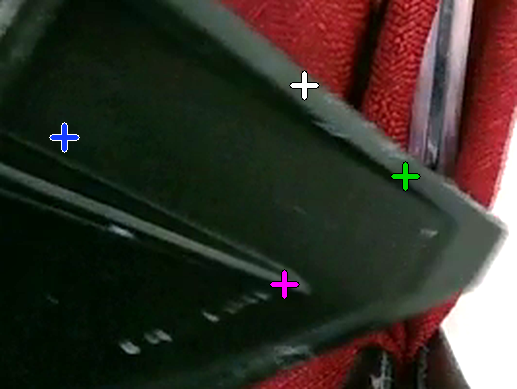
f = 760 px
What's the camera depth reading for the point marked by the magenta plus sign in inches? 3.9 inches
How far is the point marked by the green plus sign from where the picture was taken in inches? 3.9 inches
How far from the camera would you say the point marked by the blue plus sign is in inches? 3.2 inches
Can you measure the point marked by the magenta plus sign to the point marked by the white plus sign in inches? 1.0 inches
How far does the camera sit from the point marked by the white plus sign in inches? 3.4 inches
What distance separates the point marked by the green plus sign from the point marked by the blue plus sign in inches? 1.6 inches
